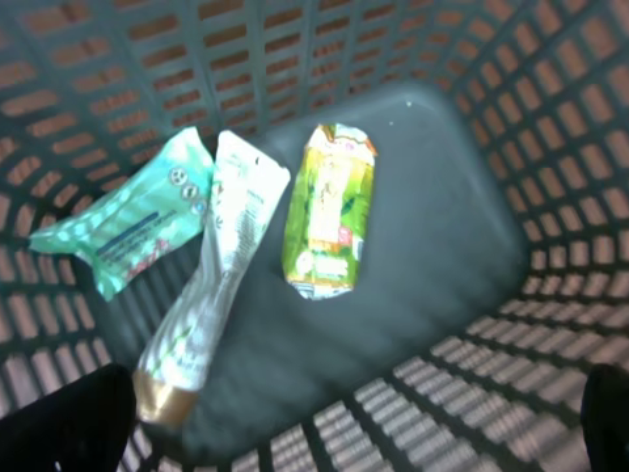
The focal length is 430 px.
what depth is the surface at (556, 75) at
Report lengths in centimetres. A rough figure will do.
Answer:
around 28 cm
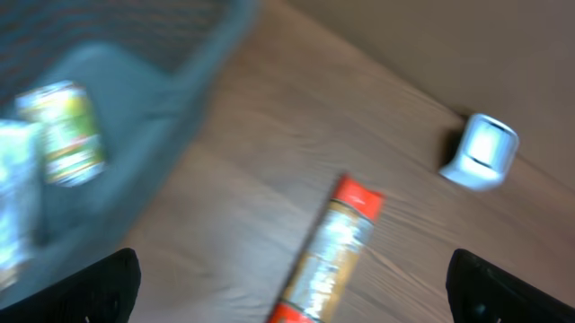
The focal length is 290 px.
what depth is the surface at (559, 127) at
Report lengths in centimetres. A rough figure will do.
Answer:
around 58 cm
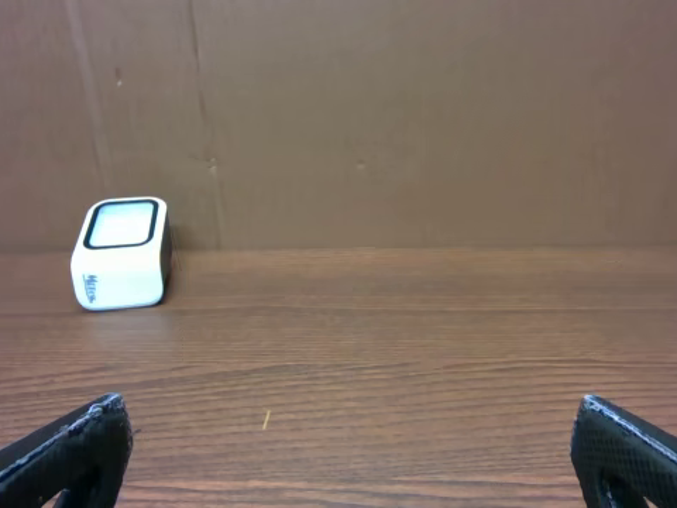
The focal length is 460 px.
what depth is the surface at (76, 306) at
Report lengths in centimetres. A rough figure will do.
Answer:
around 51 cm
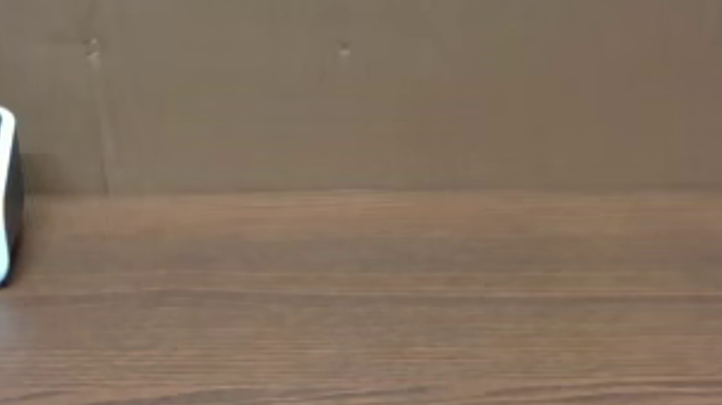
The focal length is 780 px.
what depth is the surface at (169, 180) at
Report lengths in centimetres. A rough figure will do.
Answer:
around 64 cm
